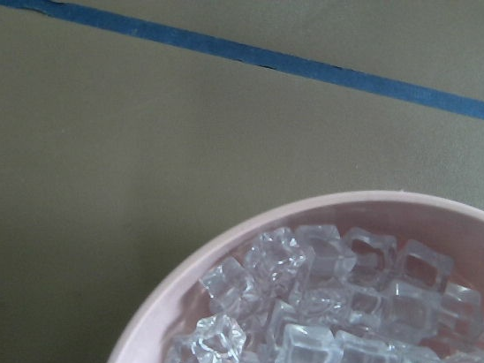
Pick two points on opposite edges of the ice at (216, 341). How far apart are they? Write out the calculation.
True span ≈ 2.4 cm
Opposite edges: (193, 352), (242, 330)
Span in the image = √((242 − 193)² + (352 − 330)²) = 54 px
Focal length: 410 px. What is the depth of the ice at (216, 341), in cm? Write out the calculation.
Distance from the camera = focal length × true span / span in the image = 410 × 2.4 / 54 = 18.2 cm
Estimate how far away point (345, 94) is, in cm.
23.4
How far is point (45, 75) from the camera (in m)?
0.23
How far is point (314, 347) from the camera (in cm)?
18.1
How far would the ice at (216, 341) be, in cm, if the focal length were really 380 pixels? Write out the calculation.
Distance from the camera = focal length × true span / span in the image = 380 × 2.4 / 54 = 16.9 cm
